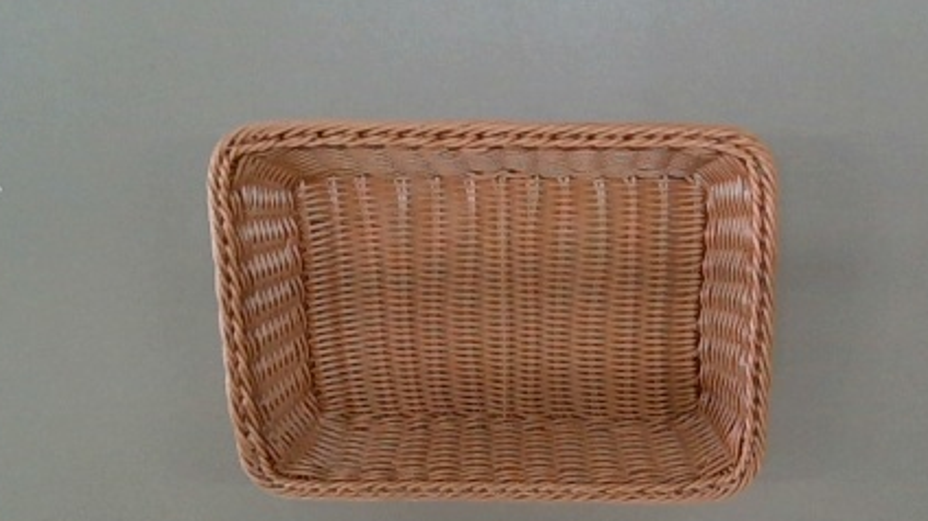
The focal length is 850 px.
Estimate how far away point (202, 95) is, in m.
0.554
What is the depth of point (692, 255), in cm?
57.7
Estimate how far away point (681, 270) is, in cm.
57.9
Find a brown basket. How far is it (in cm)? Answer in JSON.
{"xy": [478, 311], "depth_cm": 58.8}
